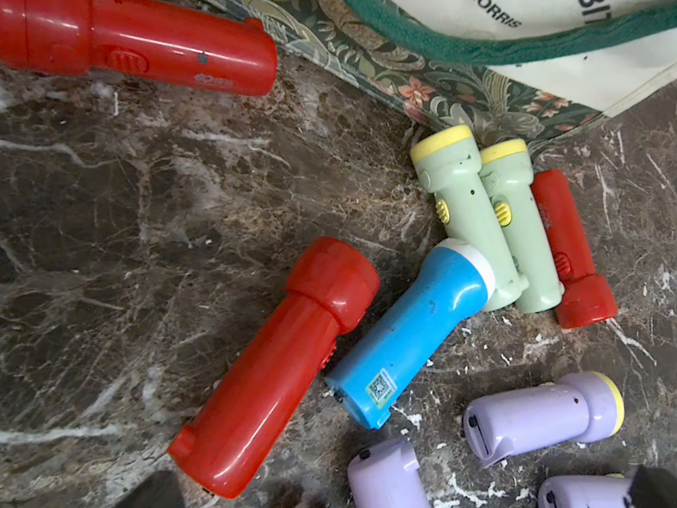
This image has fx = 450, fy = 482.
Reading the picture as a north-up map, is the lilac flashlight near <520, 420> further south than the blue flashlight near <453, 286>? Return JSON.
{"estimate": "yes"}
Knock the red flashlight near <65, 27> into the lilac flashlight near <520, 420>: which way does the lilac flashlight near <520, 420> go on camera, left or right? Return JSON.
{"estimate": "right"}
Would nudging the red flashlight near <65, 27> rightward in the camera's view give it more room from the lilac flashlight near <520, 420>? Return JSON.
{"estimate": "no"}
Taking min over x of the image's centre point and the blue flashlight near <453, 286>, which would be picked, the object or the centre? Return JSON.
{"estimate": "the centre"}
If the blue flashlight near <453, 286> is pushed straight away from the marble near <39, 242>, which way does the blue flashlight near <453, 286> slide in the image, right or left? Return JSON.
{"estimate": "right"}
